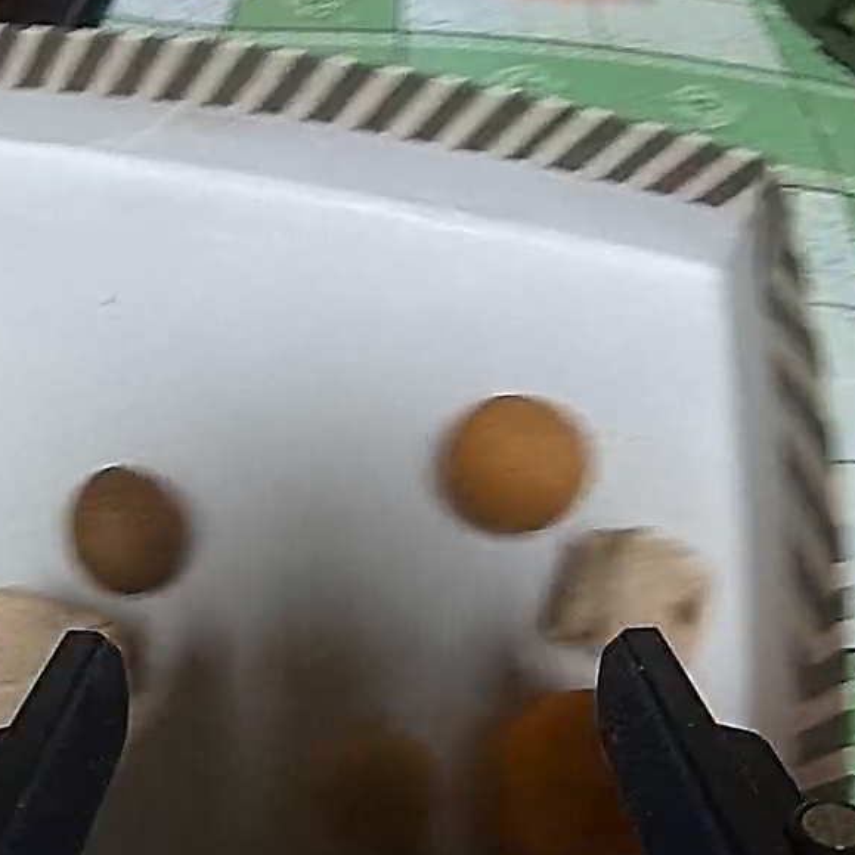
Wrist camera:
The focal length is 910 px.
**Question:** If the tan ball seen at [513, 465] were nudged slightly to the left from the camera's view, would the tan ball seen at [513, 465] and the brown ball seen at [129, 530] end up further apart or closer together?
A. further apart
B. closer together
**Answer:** B.

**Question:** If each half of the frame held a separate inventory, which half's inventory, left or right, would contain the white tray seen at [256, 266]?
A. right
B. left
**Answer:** B.

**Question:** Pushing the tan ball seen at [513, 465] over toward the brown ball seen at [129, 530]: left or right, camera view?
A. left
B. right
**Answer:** A.

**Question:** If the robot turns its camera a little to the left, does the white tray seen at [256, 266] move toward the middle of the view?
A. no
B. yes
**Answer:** B.

